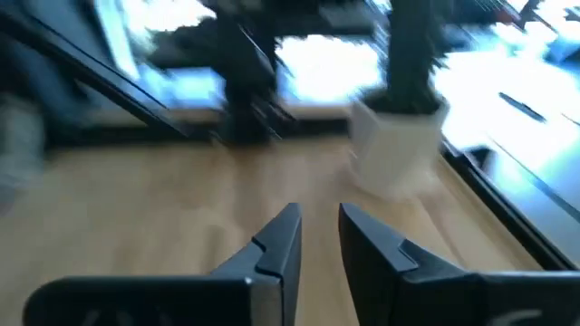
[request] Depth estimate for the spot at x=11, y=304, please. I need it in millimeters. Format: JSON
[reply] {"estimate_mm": 307}
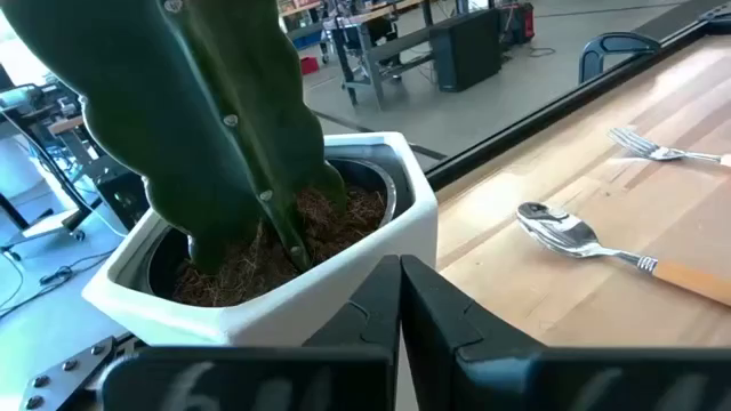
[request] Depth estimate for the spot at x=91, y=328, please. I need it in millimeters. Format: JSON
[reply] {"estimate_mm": 1812}
